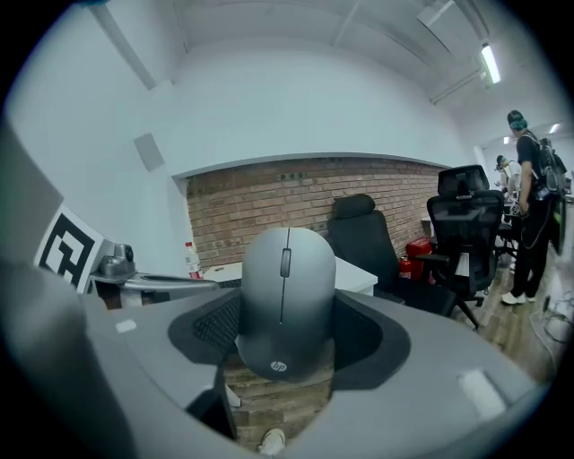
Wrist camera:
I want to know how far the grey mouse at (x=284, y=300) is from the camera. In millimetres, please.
74 millimetres
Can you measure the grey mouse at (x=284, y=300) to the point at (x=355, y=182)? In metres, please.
1.222 metres
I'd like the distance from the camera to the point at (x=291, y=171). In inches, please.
38.2 inches
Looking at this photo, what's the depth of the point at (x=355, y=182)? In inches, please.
41.8 inches
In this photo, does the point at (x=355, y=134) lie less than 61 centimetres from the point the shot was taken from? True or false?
false
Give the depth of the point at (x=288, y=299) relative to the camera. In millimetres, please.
74 millimetres
